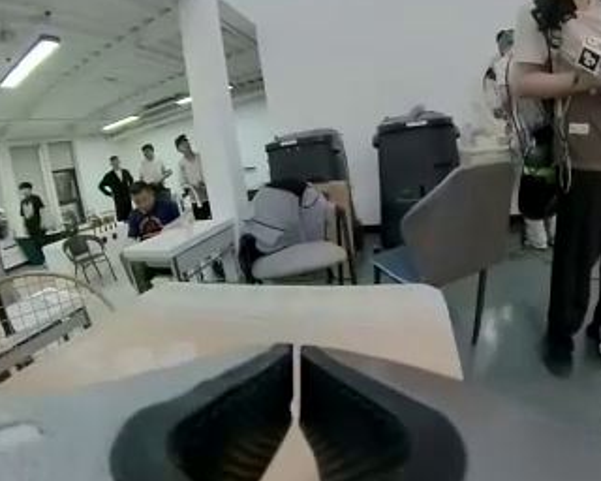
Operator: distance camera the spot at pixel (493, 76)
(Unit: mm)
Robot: 1900 mm
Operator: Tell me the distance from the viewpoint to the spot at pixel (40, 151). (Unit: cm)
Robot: 388.5 cm
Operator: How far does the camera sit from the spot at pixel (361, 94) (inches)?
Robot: 91.4 in
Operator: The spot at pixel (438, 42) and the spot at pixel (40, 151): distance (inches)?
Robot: 250.0 in
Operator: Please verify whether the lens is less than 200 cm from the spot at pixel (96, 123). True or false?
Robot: False
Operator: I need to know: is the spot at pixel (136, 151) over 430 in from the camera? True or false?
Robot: False
